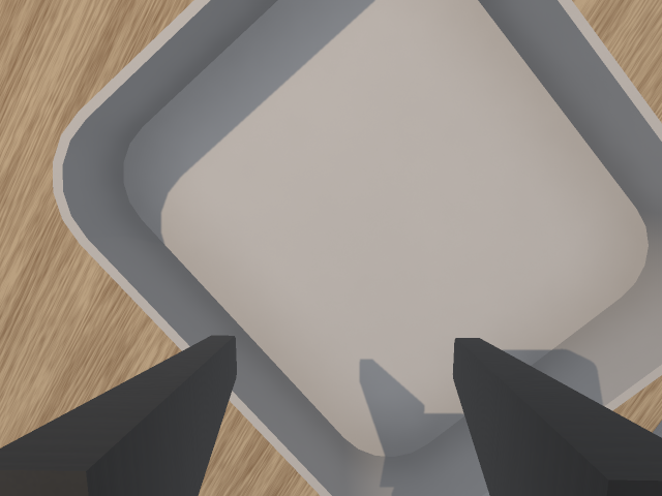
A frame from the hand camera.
Between pixel column 222, row 465 and pixel column 655, row 45, what's closest to the camera?
(A) pixel column 222, row 465 (B) pixel column 655, row 45

(B)

Let me know the depth of the bin located at column 379, row 216.
(A) 0.19 m (B) 0.28 m

(B)

Distance of pixel column 178, row 349 from the lens?
(A) 0.14 m (B) 0.30 m

(B)

How far off is pixel column 39, row 234 from whoever took this picture?
(A) 0.57 m (B) 0.28 m

(B)

Depth reading at pixel column 334, row 421?
(A) 0.15 m (B) 0.30 m

(B)

